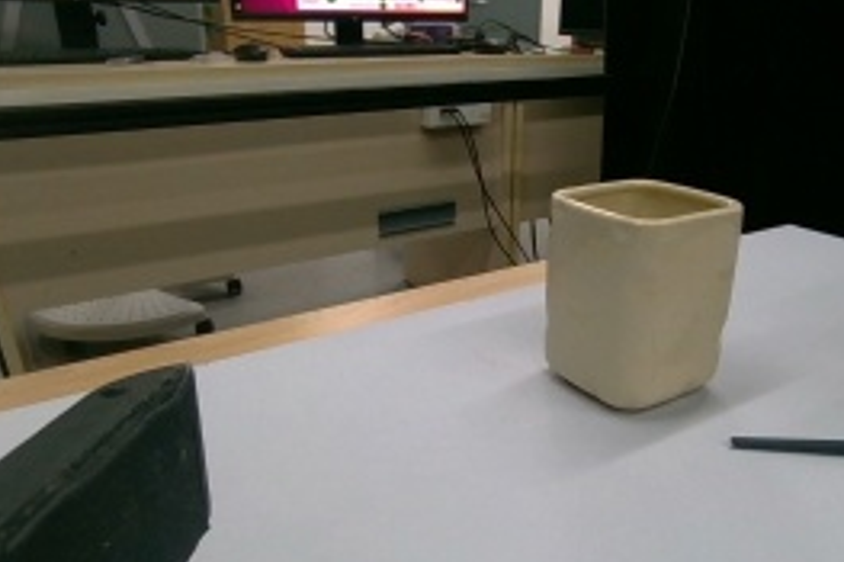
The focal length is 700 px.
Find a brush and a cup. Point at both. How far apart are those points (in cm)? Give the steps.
Brush: pixel (797, 444), depth ≈ 34.3 cm
Cup: pixel (643, 290), depth ≈ 34.1 cm
Offset in the image plane ≈ 10.8 cm
Depth offset = 34.3 - 34.1 = 0.2 cm
Total distance = √(offset in the image plane² + depth offset²) = √(10.8² + 0.2²) = 10.8 cm
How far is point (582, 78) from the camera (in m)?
1.43
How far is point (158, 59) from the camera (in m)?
1.49
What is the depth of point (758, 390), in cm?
40.1
